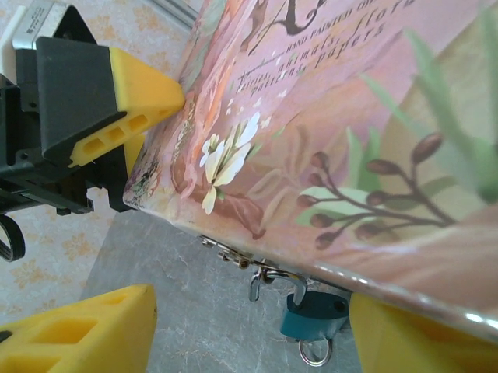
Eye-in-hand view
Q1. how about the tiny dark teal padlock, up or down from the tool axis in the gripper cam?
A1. down

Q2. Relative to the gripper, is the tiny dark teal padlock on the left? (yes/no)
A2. No.

